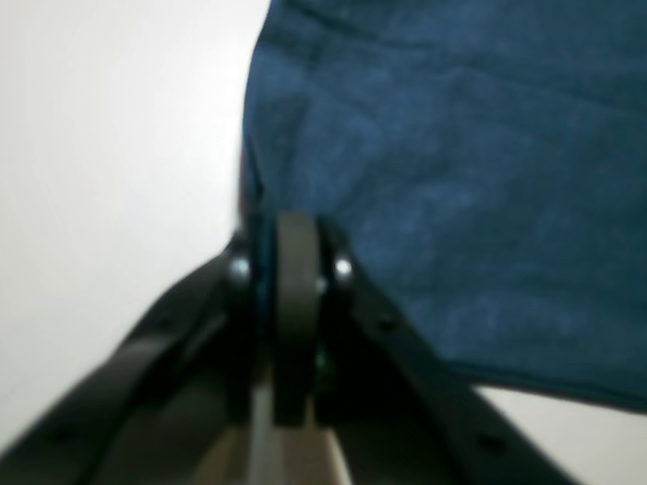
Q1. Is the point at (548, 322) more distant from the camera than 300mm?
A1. no

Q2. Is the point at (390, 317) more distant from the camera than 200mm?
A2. no

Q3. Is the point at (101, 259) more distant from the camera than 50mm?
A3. yes

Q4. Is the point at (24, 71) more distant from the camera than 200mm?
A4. no

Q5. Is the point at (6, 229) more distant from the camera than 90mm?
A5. yes

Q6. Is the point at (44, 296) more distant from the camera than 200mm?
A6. no

